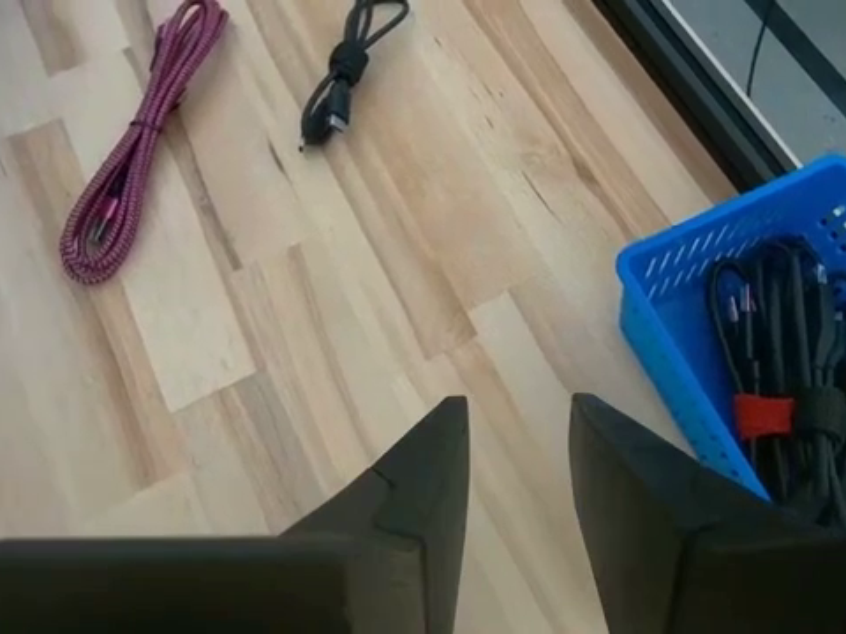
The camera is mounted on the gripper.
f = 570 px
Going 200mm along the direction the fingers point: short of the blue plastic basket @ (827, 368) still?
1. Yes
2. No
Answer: 2. No
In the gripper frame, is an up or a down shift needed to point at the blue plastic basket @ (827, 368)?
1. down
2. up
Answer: 1. down
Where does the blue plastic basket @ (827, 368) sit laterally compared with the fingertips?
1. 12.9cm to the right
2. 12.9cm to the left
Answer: 1. 12.9cm to the right
